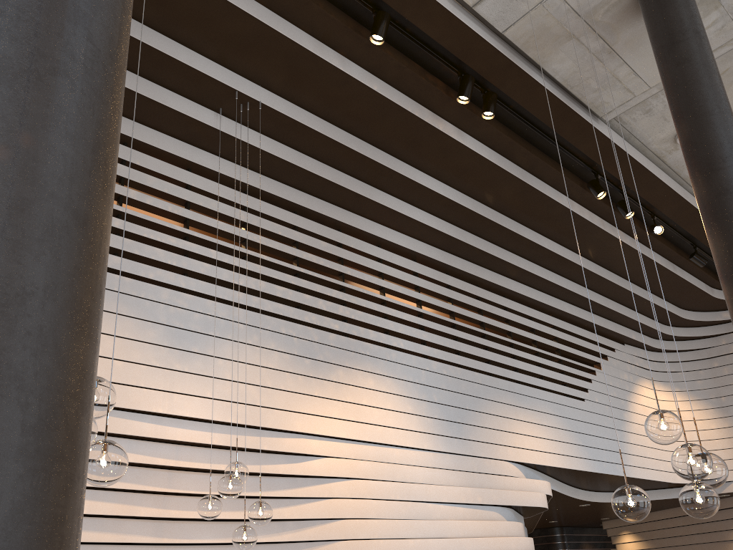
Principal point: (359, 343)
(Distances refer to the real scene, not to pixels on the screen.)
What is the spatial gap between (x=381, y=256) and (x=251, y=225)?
1.73m

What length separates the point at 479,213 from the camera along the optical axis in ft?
24.3

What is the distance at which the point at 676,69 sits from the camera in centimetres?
473

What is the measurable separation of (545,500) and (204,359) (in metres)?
4.71

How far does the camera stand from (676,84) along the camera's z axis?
4.71 m

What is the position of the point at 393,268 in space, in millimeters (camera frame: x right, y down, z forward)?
(393, -863, 7250)

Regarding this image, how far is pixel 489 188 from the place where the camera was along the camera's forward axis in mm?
7266

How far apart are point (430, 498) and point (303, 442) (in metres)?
1.60

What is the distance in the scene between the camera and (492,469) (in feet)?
23.8

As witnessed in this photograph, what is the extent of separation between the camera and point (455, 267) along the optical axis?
7869 millimetres

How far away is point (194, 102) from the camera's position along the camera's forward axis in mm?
5458

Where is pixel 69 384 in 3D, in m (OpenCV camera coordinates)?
(-0.38, 0.05, 0.84)

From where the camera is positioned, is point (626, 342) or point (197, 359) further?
point (626, 342)

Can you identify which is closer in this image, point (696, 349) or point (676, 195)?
point (676, 195)

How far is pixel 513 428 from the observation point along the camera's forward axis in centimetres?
779

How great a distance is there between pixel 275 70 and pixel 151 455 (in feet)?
11.1

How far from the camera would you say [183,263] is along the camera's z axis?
5.27 meters

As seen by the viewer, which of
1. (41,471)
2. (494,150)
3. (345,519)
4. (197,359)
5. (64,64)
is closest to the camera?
(41,471)

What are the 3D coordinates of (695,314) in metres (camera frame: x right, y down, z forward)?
(5.90, -0.50, 11.07)

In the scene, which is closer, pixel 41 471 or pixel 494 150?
pixel 41 471

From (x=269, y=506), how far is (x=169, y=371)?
1390 millimetres

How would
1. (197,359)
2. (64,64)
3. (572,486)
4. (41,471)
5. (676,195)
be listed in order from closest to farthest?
(41,471)
(64,64)
(197,359)
(676,195)
(572,486)

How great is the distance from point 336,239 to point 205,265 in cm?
179
